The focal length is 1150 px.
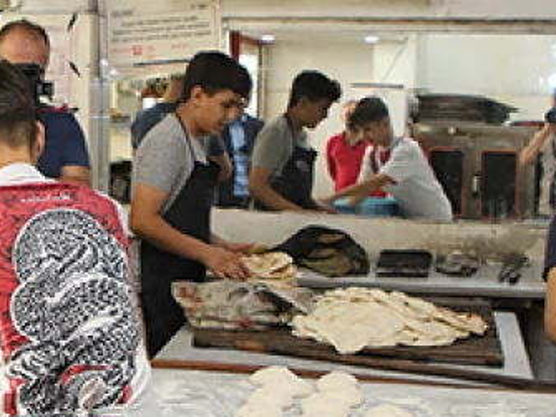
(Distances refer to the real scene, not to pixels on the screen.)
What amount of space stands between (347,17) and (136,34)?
1059mm

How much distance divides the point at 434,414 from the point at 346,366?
2.54 ft

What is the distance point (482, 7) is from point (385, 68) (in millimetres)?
525

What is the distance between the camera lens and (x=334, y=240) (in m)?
5.53

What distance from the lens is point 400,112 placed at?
19.2 ft

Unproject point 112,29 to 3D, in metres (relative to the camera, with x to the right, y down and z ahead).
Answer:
(-0.86, -0.92, 5.90)

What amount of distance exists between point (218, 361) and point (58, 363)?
1.84 meters

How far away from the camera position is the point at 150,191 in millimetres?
4586

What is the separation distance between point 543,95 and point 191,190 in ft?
6.38

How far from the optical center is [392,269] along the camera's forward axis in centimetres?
540

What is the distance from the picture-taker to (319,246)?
5.51m

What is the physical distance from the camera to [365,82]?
5865mm

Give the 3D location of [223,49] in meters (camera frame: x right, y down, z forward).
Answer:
(-0.28, -0.80, 5.85)

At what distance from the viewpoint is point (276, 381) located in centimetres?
331

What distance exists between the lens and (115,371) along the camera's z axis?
6.74ft

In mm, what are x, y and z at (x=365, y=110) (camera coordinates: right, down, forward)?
(420, -482, 5880)

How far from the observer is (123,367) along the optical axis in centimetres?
208
